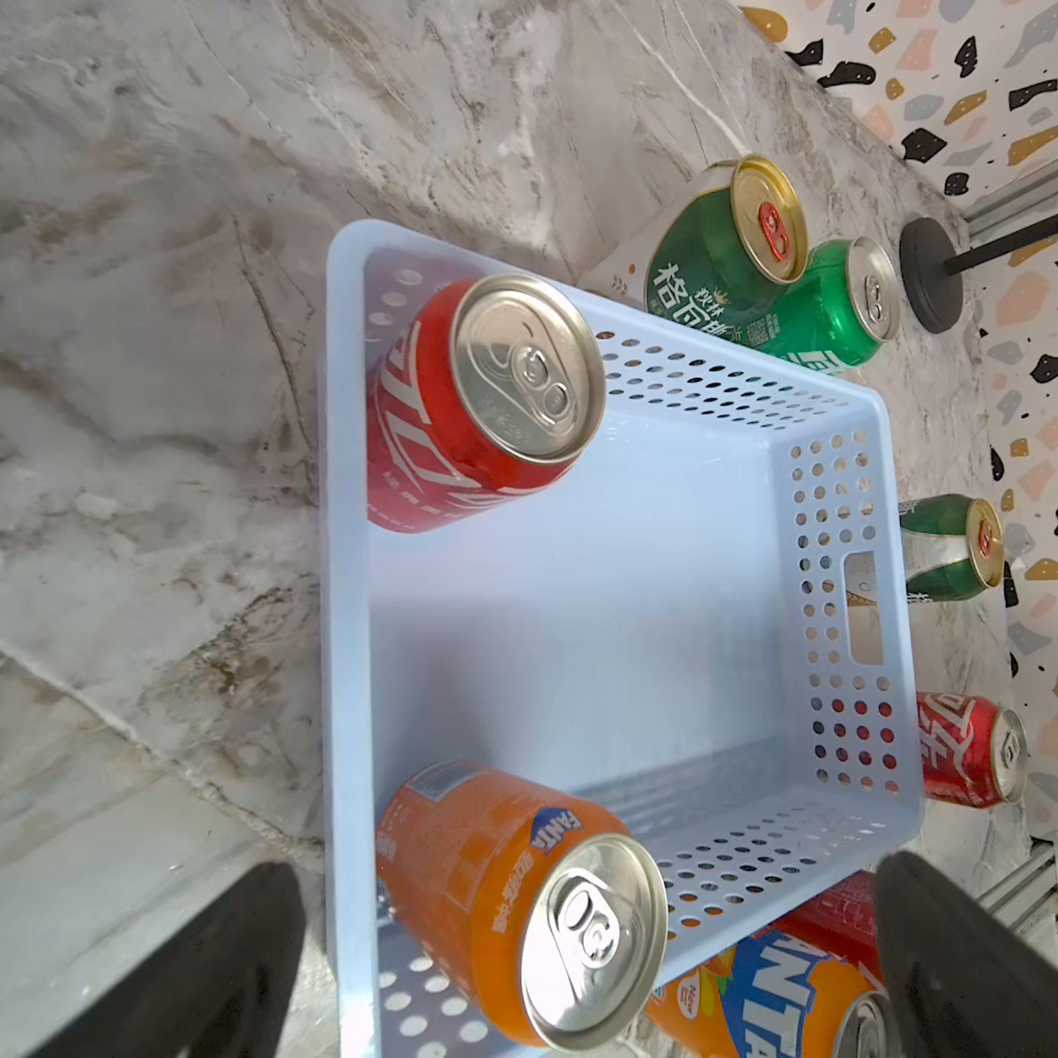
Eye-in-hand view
For my lab report, what is the width of the dark green-and-white can seen at <951, 526> (centimetres)?
6.6 centimeters
What's your best estimate of how long the orange can seen at <528, 894> is (centimetres)?
11.4 centimeters
Find the real distance, not the image one, between the red can seen at <487, 394> and the orange can seen at <528, 894>. In centimetres, please.
13.2 centimeters
